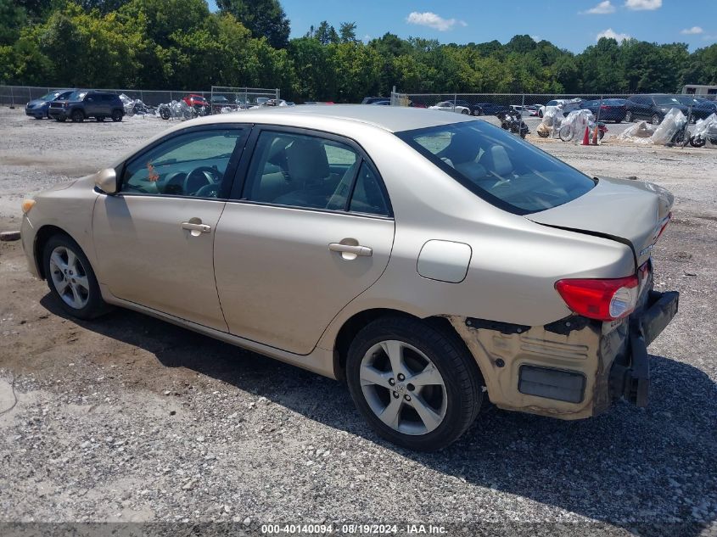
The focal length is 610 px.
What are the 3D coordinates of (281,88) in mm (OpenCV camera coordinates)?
(-7860, -18311, 62406)

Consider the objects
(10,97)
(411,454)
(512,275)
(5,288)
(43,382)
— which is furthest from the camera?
(10,97)

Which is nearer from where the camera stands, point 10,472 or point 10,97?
point 10,472

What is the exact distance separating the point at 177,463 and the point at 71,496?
509 mm

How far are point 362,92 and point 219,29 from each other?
1719 cm

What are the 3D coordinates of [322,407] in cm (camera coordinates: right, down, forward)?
(-22, 85, 373)

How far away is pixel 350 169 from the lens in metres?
3.42

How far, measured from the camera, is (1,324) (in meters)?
4.89

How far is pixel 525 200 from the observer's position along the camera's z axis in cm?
320

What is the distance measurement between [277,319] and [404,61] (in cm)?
7585

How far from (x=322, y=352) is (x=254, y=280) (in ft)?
1.91

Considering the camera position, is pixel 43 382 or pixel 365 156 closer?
pixel 365 156

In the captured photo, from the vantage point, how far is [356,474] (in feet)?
10.2

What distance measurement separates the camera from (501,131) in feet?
13.8

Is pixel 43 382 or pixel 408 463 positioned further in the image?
pixel 43 382

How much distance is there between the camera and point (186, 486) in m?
3.02

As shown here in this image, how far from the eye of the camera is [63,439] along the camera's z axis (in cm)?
340

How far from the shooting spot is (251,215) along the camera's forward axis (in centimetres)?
363

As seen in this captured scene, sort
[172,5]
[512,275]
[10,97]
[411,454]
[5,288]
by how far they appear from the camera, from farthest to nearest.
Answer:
[172,5] > [10,97] > [5,288] > [411,454] > [512,275]

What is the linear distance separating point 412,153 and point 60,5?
66551 mm

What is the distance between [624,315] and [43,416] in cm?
325

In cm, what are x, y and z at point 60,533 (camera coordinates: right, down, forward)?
(-132, 118, 272)

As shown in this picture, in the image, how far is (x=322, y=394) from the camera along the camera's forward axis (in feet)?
12.8
